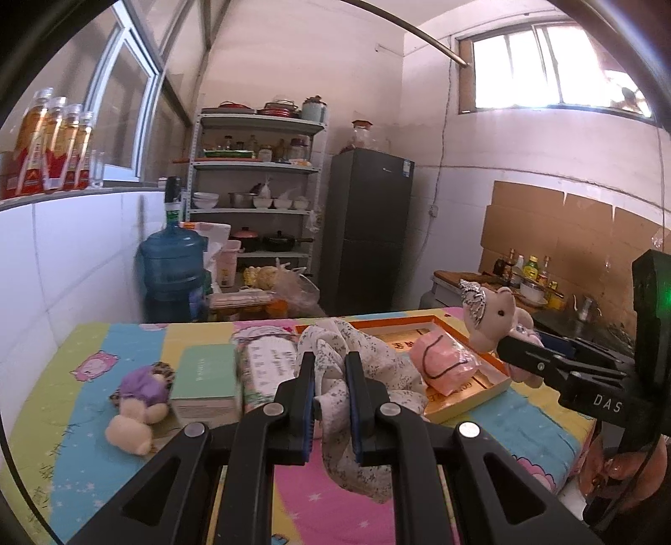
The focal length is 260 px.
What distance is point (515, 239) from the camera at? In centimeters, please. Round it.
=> 129
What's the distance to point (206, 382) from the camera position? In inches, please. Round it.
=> 8
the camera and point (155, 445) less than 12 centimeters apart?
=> no
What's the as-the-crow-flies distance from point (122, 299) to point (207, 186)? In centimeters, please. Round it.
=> 159
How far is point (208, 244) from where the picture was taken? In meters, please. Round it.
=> 1.19
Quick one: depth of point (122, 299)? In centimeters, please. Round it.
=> 60
